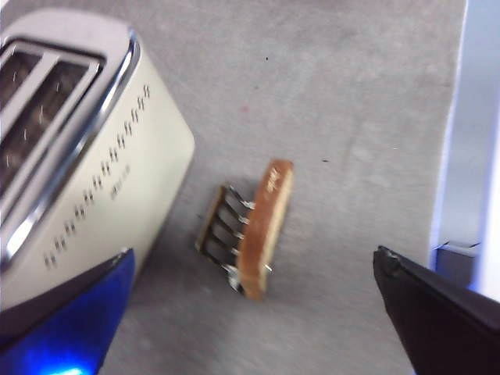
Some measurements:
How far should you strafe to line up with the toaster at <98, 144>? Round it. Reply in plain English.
Should be 13 centimeters to the left.

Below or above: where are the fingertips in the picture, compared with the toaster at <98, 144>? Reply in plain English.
The fingertips appear below the toaster at <98, 144> in the picture.

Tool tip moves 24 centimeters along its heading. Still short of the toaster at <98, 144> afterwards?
no

